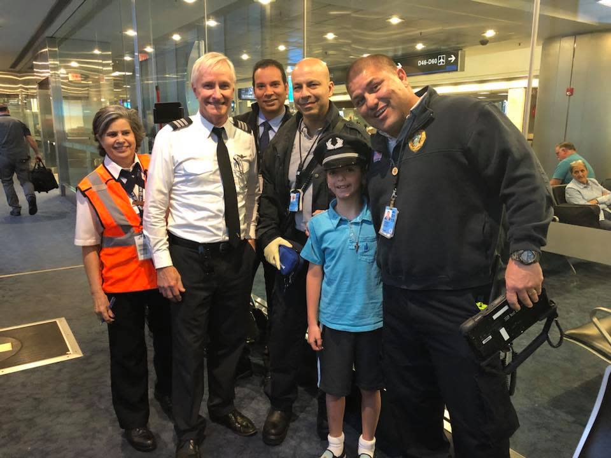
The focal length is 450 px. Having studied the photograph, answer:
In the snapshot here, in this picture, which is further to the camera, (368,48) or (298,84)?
(368,48)

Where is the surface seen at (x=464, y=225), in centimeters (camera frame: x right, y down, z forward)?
(51, -1, 146)

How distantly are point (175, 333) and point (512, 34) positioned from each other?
2.27 metres

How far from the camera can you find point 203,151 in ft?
6.48

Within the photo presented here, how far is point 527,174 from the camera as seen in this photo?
133cm

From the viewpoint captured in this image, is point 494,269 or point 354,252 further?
point 354,252

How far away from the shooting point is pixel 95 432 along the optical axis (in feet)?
7.59

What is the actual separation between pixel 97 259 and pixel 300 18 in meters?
2.40

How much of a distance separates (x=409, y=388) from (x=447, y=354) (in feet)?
0.95

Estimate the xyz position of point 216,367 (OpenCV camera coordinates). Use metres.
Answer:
(-0.44, 0.69, 2.25)

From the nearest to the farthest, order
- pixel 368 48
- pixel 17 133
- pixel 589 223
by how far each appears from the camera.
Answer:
1. pixel 589 223
2. pixel 368 48
3. pixel 17 133

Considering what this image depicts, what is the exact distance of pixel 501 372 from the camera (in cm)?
148

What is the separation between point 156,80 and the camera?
4.80m

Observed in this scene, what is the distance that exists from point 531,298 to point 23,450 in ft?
7.71

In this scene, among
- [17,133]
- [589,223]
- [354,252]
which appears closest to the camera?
[354,252]

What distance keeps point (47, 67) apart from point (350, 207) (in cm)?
1143

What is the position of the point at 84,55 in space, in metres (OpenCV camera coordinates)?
(-4.03, -3.16, 8.27)

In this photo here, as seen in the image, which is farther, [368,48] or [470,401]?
[368,48]

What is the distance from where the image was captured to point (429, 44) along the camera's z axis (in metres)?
3.21

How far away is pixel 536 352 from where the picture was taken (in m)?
3.00

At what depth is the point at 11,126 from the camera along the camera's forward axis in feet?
25.7

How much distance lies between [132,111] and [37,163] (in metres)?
7.05

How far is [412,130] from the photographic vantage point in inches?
59.6
